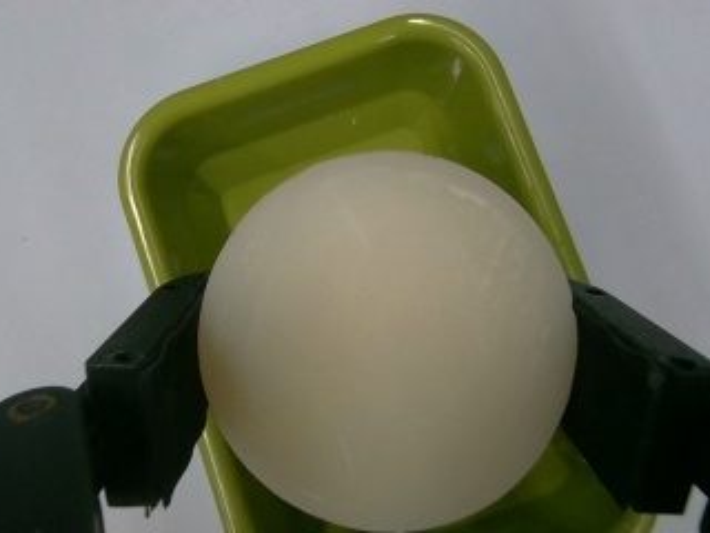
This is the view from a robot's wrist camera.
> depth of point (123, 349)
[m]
0.066 metres
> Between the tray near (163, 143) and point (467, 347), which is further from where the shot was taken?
The tray near (163, 143)
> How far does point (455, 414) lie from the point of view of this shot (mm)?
73 millimetres
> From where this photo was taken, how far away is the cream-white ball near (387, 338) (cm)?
7.2 centimetres
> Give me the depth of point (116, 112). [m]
0.143 metres
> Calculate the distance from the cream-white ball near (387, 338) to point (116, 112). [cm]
12.1 centimetres
